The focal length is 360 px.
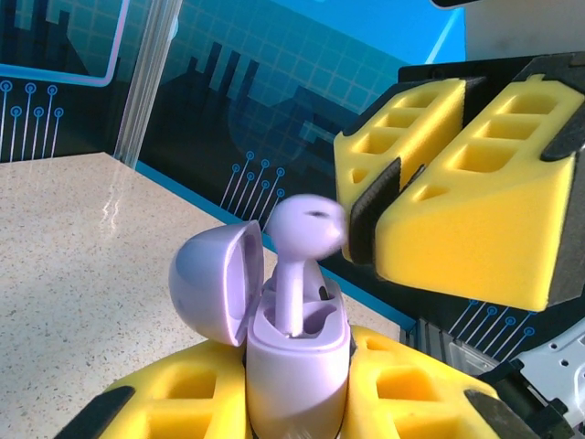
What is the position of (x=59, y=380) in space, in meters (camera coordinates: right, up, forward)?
(-0.210, -0.146, 0.318)

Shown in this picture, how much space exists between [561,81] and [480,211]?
1.90 inches

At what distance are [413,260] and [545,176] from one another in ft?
0.093

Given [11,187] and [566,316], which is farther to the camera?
[566,316]

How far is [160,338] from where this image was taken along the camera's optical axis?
1.327 ft

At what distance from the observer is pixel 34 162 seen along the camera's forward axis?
615 millimetres

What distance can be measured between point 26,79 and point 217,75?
0.320 metres

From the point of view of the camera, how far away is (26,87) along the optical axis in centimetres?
55.4

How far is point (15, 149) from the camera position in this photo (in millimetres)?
586

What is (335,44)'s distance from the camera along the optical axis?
0.634m

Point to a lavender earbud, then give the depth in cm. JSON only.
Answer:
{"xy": [306, 229], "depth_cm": 6.9}

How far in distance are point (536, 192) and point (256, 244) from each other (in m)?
0.060

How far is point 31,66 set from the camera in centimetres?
54.5

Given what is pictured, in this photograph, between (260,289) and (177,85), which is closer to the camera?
(260,289)

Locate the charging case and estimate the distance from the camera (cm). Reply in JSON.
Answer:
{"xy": [297, 366], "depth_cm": 6.1}

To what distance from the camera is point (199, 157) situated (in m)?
0.777

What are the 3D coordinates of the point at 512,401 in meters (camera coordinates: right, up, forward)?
(0.218, -0.180, 0.349)

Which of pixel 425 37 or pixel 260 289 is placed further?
pixel 425 37

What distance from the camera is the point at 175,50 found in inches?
28.71
